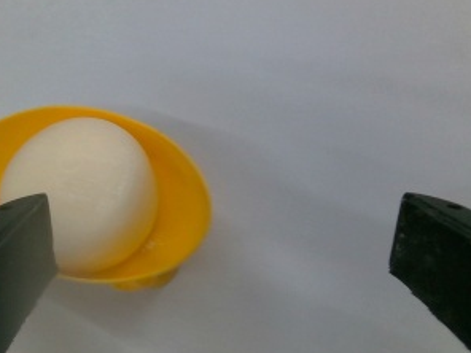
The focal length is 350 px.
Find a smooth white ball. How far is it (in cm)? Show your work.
Position in the image: (83, 162)
Opposite edges: (35, 135), (136, 247)
Span in pixels = sqrt((136 - 35)^2 + (247 - 135)^2) = 151 px
Actual span ≈ 7.0 cm
Depth = focal length * actual span / span in pixels = 350 * 7.0 / 151 = 16.2 cm
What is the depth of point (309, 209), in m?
0.183
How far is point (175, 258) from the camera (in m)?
0.154
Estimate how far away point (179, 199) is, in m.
0.165
